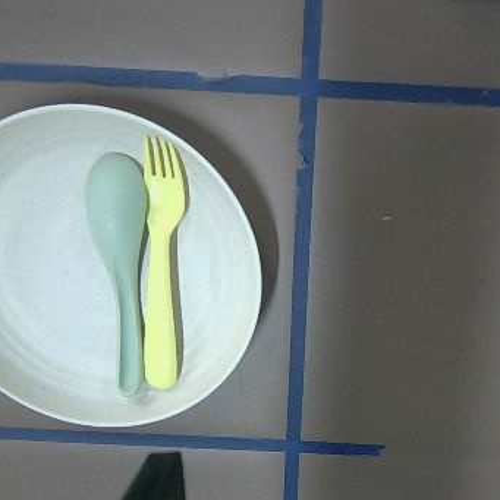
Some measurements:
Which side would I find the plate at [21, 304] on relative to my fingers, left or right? Going by the photo, left.
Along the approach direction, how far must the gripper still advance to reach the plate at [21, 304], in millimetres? The plate at [21, 304]: 269 mm.
